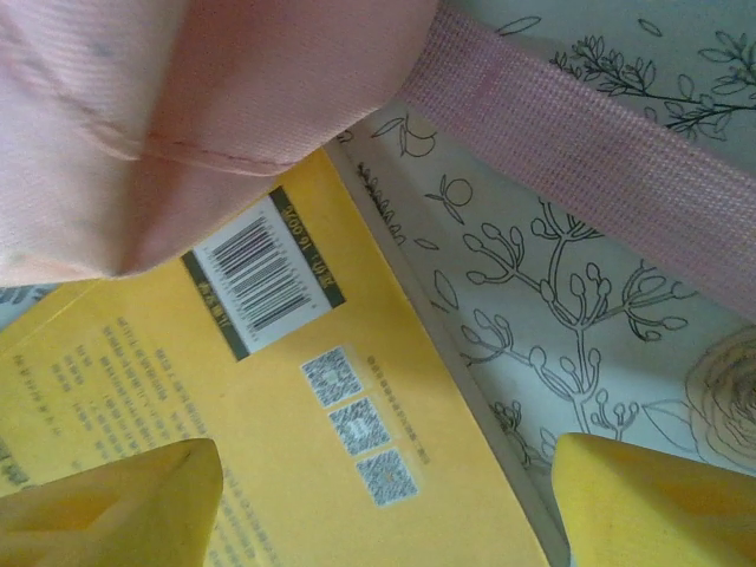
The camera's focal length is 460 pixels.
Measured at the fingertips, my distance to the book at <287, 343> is 45 mm.
